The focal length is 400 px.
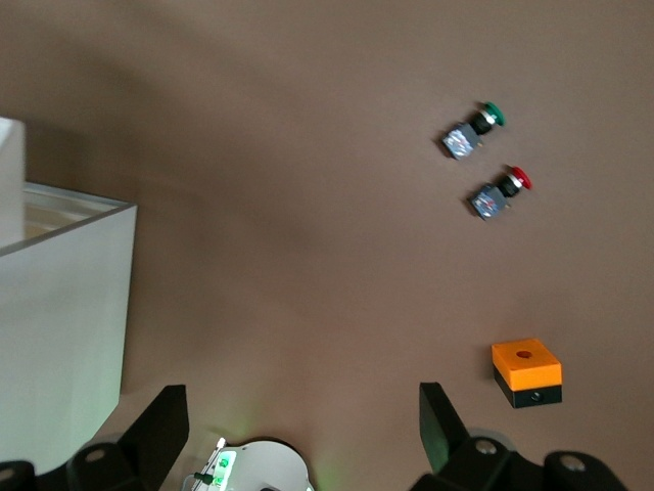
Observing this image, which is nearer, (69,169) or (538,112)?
(538,112)

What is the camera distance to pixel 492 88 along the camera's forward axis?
1.718 ft

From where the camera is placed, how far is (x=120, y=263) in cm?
56.1

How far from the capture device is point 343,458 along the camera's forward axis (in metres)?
0.71

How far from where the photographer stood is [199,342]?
2.117ft

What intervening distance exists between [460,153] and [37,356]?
0.55 meters

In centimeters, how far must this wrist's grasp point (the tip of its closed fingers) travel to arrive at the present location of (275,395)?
54.8

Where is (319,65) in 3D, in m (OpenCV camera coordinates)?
(-0.013, -0.240, 0.523)

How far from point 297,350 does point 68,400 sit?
0.32 m

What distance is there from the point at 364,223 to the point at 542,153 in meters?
0.26

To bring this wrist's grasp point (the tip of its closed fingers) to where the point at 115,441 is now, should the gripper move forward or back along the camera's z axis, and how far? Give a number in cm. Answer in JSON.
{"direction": "back", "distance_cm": 5.2}

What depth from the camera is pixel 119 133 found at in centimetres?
55.4

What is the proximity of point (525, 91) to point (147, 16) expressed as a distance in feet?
1.67

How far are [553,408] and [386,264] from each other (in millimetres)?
387

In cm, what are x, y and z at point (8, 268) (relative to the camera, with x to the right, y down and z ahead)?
(-27.7, 1.9, 33.9)

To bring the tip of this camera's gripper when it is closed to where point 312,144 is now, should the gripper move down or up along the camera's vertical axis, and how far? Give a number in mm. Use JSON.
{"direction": "up", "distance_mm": 202}

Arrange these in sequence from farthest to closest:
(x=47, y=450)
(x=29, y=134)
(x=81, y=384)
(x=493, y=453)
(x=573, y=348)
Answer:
(x=573, y=348), (x=29, y=134), (x=81, y=384), (x=47, y=450), (x=493, y=453)

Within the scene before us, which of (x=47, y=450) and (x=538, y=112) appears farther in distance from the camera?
(x=538, y=112)

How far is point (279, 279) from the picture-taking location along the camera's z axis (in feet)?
2.00

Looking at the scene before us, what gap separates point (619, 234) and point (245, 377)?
62.0cm

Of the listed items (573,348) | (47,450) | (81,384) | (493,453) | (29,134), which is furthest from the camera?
(573,348)

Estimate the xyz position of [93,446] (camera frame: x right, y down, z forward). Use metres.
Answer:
(-0.064, 0.054, 0.107)

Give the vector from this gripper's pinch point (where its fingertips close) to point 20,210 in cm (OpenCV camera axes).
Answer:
(-27.7, -9.4, 20.2)

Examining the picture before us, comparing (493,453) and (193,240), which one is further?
(193,240)

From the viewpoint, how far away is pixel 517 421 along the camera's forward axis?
26.40 inches

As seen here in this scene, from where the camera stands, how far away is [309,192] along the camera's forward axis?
0.57 metres

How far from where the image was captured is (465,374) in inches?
25.51
